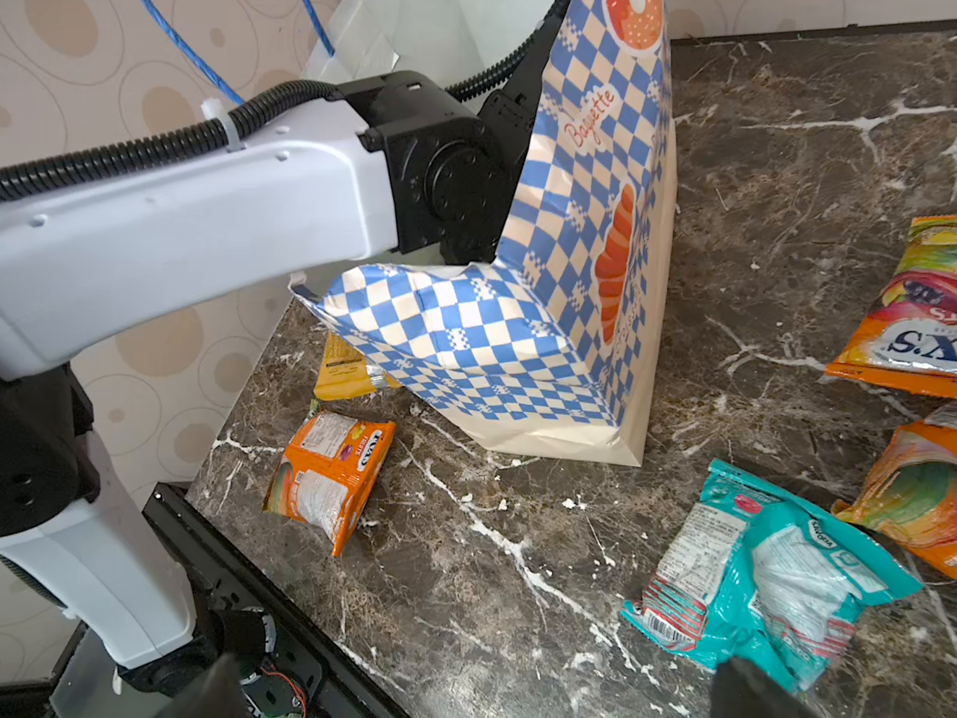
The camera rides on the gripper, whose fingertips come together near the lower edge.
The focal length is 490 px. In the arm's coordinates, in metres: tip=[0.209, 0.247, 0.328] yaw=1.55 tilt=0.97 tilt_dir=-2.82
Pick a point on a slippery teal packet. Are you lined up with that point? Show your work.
Slippery teal packet: at (764, 585)
Spot straight below the gripper: (674, 661)
Error right in the image: about 0.066 m
Error up in the image: about 0.043 m
Image right, in the arm's axes = (cos(yaw), sin(yaw)) = (cos(1.55), sin(1.55)) = (0.021, 1.000)
Image up, in the arm's axes = (-sin(yaw), cos(yaw)) = (-1.000, 0.021)
Move = error right * image right + error up * image up = 0.066 * (0.021, 1.000) + 0.043 * (-1.000, 0.021) = (-0.042, 0.067) m
Target = tip + move = (0.209, 0.247) + (-0.042, 0.067) = (0.167, 0.314) m
Distance to move = sqrt((-0.042)^2 + 0.067^2) = 0.079 m
Lined up (within 0.02 m)? 0.079 >= 0.02, so no
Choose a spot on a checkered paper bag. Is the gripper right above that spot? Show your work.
Checkered paper bag: at (522, 344)
Spot straight below the gripper: (674, 661)
Error right in the image: about -0.022 m
Error up in the image: about 0.128 m
Image right, in the arm's axes = (cos(yaw), sin(yaw)) = (cos(1.55), sin(1.55)) = (0.021, 1.000)
Image up, in the arm's axes = (-sin(yaw), cos(yaw)) = (-1.000, 0.021)
Move = error right * image right + error up * image up = -0.022 * (0.021, 1.000) + 0.128 * (-1.000, 0.021) = (-0.128, -0.019) m
Target = tip + move = (0.209, 0.247) + (-0.128, -0.019) = (0.081, 0.228) m
Distance to move = sqrt((-0.128)^2 + (-0.019)^2) = 0.129 m
Lined up (within 0.02 m)? 0.129 >= 0.02, so no
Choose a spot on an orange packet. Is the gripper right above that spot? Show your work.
Orange packet: at (330, 464)
Spot straight below the gripper: (674, 661)
Error right in the image: about -0.310 m
Error up in the image: about 0.169 m
Image right, in the arm's axes = (cos(yaw), sin(yaw)) = (cos(1.55), sin(1.55)) = (0.021, 1.000)
Image up, in the arm's axes = (-sin(yaw), cos(yaw)) = (-1.000, 0.021)
Move = error right * image right + error up * image up = -0.310 * (0.021, 1.000) + 0.169 * (-1.000, 0.021) = (-0.176, -0.306) m
Target = tip + move = (0.209, 0.247) + (-0.176, -0.306) = (0.033, -0.059) m
Distance to move = sqrt((-0.176)^2 + (-0.306)^2) = 0.353 m
Lined up (within 0.02 m)? 0.353 >= 0.02, so no
